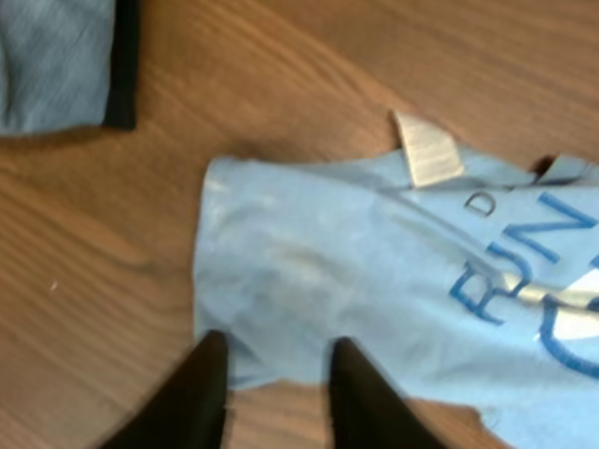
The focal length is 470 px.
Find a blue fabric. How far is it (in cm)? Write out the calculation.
Position in the image: (531, 294)
Endpoints: (469, 150), (469, 404)
Apparent span = 404 − 150 = 254 px
True span ≈ 14.2 cm
Depth = focal length × true span ÷ apparent span = 470 × 14.2 ÷ 254 = 26.3 cm
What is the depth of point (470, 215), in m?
0.267
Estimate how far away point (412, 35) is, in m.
0.279
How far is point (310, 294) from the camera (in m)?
0.267
